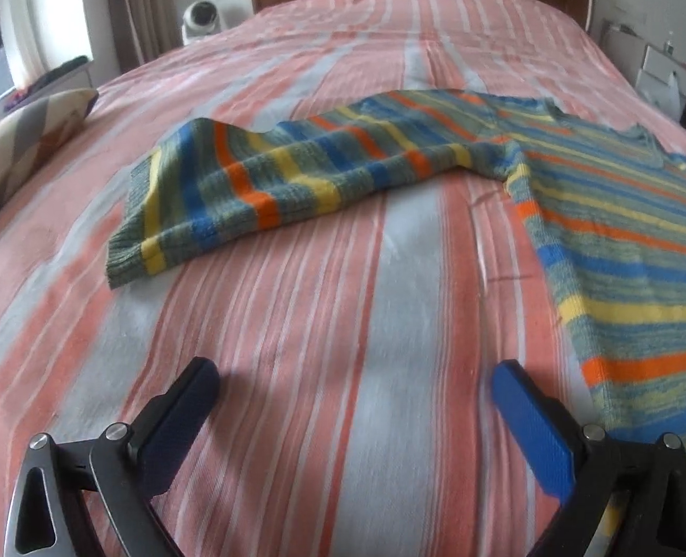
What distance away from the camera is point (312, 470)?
3.15 inches

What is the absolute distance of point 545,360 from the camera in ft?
0.315

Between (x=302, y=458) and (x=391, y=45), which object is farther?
(x=391, y=45)

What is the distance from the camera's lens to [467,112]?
0.231m

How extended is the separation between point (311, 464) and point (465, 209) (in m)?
0.131

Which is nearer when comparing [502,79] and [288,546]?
[288,546]

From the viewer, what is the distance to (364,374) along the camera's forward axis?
3.89 inches

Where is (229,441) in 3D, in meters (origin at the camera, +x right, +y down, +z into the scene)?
(-0.034, 0.049, 0.085)

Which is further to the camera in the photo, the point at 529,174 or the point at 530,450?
the point at 529,174

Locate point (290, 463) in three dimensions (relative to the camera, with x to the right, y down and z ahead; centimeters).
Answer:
(-1.5, 5.3, 8.1)

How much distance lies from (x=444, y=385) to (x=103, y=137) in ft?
1.227

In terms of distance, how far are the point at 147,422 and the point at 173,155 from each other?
0.150m

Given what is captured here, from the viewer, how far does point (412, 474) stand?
3.07 inches

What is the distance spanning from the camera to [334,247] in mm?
136

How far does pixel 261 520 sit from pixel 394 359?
0.065 meters

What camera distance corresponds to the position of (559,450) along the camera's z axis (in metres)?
0.054

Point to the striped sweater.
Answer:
[647,259]

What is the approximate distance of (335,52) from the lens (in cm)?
40.5
